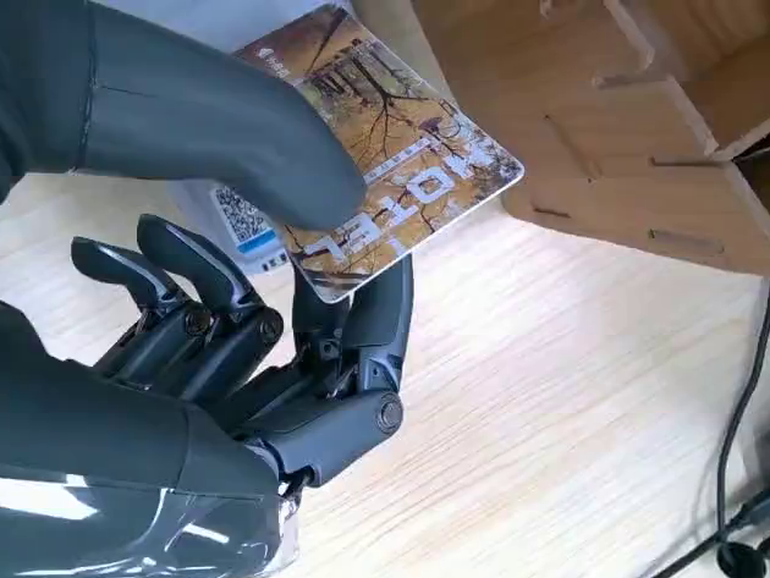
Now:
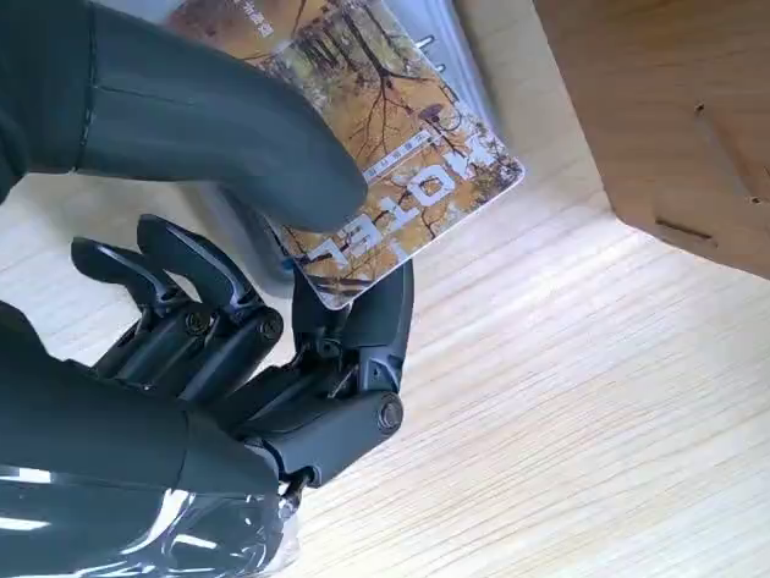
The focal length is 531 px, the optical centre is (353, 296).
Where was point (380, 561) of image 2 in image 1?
[332, 530]
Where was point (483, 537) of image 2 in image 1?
[421, 501]
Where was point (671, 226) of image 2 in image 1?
[544, 212]
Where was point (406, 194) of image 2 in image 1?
moved
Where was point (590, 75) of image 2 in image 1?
[476, 98]
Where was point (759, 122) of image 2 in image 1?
[582, 123]
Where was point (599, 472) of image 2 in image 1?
[515, 434]
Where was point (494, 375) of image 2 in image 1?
[420, 349]
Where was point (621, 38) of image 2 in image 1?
[492, 69]
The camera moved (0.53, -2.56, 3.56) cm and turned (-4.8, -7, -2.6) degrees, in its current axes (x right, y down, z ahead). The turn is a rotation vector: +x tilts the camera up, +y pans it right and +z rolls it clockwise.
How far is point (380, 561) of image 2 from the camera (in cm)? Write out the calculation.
In image 1: (332, 530)
Lens distortion: small
Without the rotation = (332, 530) rotated by (4.8, 7, 2.6) degrees = (387, 479)
Parallax in y = 479 - 561 = -82 px
Pixels from centre = 479 - 296 = 183 px
Depth = (focal length * move down - pixels from centre * move ahead) / parallax = (531 * (-2.56) - 183 * 3.56) / (-82) = (-1359.36 - 651.48) / (-82) = -2010.84 / (-82) = 24.5 cm
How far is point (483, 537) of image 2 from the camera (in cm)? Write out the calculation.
In image 1: (421, 501)
Lens distortion: small
Without the rotation = (421, 501) rotated by (4.8, 7, 2.6) degrees = (477, 460)
Parallax in y = 460 - 537 = -77 px
Pixels from centre = 460 - 296 = 164 px
Depth = (focal length * move down - pixels from centre * move ahead) / parallax = (531 * (-2.56) - 164 * 3.56) / (-77) = (-1359.36 - 583.84) / (-77) = -1943.2 / (-77) = 25.2 cm
